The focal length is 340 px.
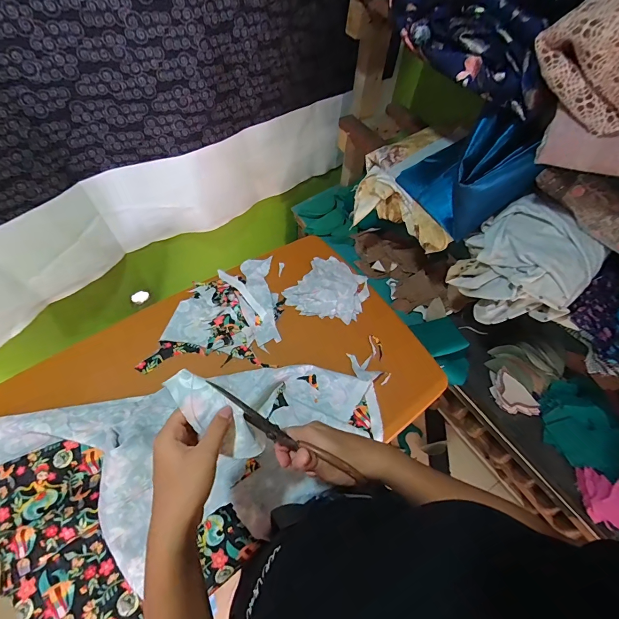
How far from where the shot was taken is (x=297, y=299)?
2.442 feet

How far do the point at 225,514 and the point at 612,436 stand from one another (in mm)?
783

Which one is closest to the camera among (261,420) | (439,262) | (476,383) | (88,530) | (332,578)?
(261,420)

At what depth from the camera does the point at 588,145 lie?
432mm

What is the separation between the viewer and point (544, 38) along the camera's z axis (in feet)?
1.28

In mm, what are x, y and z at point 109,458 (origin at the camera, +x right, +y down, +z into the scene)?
(-279, 207, 477)

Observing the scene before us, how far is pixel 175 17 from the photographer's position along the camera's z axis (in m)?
0.57

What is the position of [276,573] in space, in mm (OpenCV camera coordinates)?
(-38, 308, 398)

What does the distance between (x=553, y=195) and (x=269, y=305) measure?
0.55m

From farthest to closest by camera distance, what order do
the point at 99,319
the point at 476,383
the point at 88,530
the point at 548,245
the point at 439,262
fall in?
the point at 99,319
the point at 439,262
the point at 476,383
the point at 548,245
the point at 88,530

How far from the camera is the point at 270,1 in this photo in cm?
64.7

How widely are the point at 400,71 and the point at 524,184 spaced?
0.62m

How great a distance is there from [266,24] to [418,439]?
1316 millimetres

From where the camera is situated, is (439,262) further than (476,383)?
Yes

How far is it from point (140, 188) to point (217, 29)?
1.174ft

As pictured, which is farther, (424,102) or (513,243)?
(424,102)

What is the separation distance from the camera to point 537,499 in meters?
0.84

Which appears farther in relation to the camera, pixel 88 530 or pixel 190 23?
pixel 190 23

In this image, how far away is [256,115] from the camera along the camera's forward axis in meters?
0.80

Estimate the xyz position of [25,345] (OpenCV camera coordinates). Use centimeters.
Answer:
(-74.9, 9.6, 90.3)

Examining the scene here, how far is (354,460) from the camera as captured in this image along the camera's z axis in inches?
13.76

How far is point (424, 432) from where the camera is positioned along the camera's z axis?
1.31 m

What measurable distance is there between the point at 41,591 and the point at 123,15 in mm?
847
